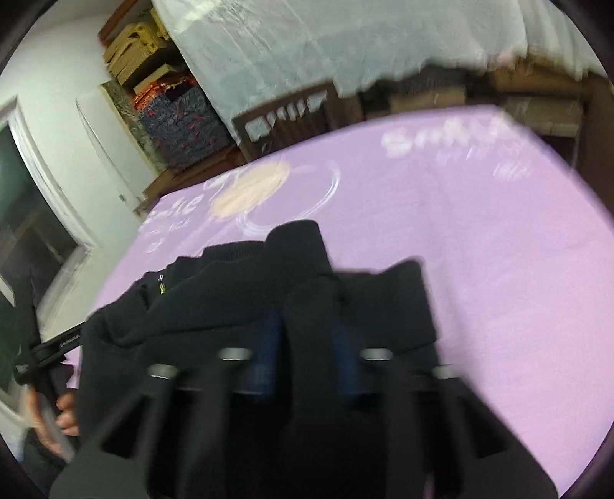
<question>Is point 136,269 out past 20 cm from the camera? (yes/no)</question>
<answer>Yes.</answer>
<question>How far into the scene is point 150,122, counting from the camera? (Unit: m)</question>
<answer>About 1.018 m.</answer>
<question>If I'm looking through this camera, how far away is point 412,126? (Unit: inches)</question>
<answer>About 11.7 in.</answer>
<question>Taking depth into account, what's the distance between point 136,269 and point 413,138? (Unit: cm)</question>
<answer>About 47.1 cm.</answer>
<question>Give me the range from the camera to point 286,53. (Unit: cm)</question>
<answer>About 62.8 cm.</answer>
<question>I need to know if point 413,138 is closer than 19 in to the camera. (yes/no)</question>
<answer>Yes.</answer>
